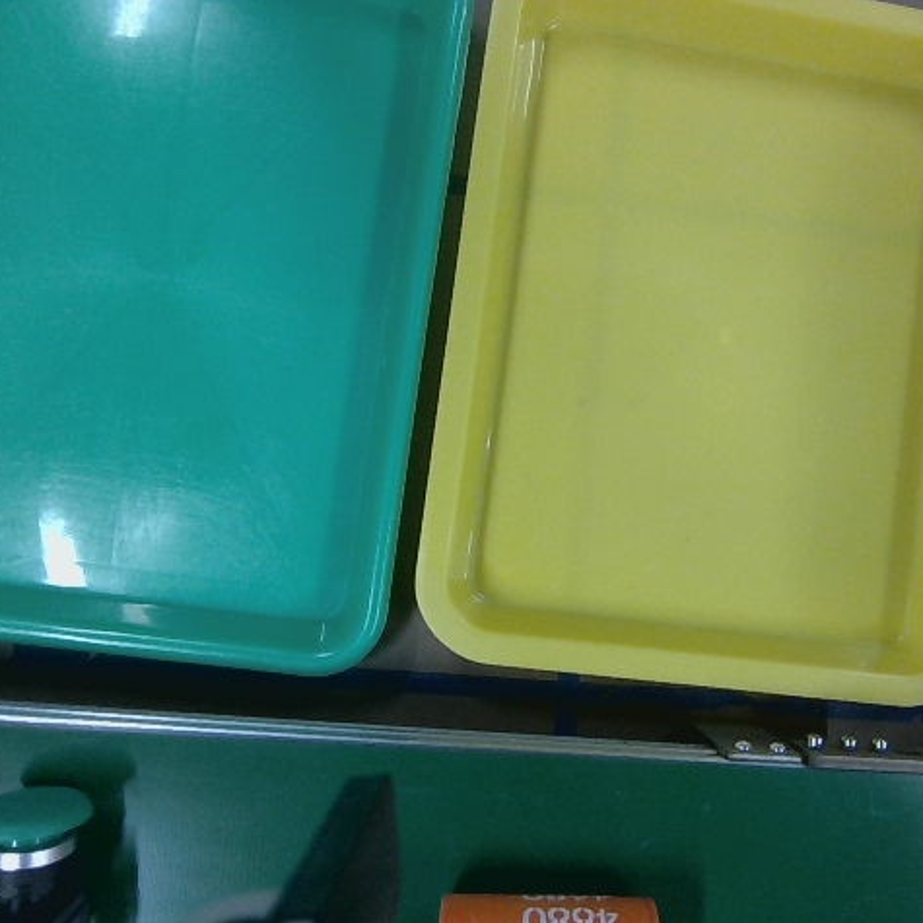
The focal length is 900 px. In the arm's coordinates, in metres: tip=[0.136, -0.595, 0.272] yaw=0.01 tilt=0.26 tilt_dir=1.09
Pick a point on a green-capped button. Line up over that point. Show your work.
Green-capped button: at (30, 819)
Where the gripper would land: (560, 660)
Gap right in the picture ~ -0.198 m
Gap up in the picture ~ -0.046 m
Picture right, in the arm's axes = (cos(yaw), sin(yaw)) = (cos(0.01), sin(0.01)) = (1.000, 0.010)
Picture up, in the arm's axes = (-sin(yaw), cos(yaw)) = (-0.010, 1.000)
Move = gap right * picture right + gap up * picture up = -0.198 * (1.000, 0.010) + (-0.046) * (-0.010, 1.000) = (-0.198, -0.048) m
Goal = tip + move = (0.136, -0.595) + (-0.198, -0.048) = (-0.062, -0.643) m
Length of the move = sqrt((-0.198)**2 + (-0.048)**2) = 0.204 m
Lined up already (within 0.02 m)? 0.204 >= 0.02, so no
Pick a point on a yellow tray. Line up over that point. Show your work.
Yellow tray: at (716, 453)
Where the gripper would land: (560, 660)
Gap right in the picture ~ 0.079 m
Gap up in the picture ~ 0.094 m
Picture right, in the arm's axes = (cos(yaw), sin(yaw)) = (cos(0.01), sin(0.01)) = (1.000, 0.010)
Picture up, in the arm's axes = (-sin(yaw), cos(yaw)) = (-0.010, 1.000)
Move = gap right * picture right + gap up * picture up = 0.079 * (1.000, 0.010) + 0.094 * (-0.010, 1.000) = (0.078, 0.095) m
Goal = tip + move = (0.136, -0.595) + (0.078, 0.095) = (0.214, -0.500) m
Length of the move = sqrt(0.078**2 + 0.095**2) = 0.123 m
Lined up already (within 0.02 m)? 0.123 >= 0.02, so no
